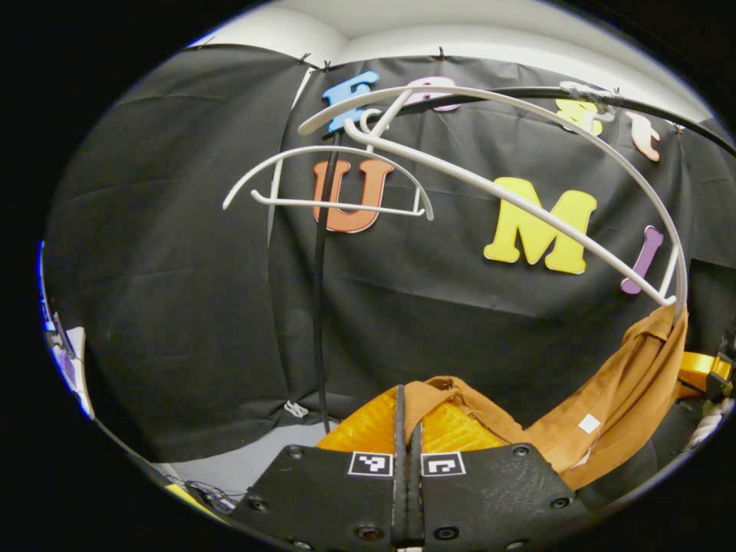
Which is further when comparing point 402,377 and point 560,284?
point 402,377

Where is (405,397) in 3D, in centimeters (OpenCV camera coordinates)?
(1.7, 7.2, 11.2)

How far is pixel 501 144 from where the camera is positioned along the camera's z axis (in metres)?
0.559

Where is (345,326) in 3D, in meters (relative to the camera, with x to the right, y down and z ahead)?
(-0.082, 0.197, 0.835)

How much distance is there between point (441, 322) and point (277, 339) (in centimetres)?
68.0

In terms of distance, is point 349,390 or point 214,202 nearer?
point 214,202

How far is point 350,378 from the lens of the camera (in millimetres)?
882

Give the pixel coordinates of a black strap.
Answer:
[318, 307]

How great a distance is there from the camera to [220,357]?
0.747 metres

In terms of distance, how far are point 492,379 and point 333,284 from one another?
65.5cm

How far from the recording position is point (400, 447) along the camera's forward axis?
70 millimetres

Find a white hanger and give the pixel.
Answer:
(534,207)

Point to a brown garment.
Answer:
(611, 414)

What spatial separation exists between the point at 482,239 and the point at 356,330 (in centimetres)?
53.0

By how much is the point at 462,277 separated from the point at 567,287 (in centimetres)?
33.9

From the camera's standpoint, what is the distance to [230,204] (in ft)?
2.274

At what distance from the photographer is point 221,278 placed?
2.398 ft

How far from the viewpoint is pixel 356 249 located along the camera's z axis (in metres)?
0.761

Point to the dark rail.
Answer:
(671, 115)

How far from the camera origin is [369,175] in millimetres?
716
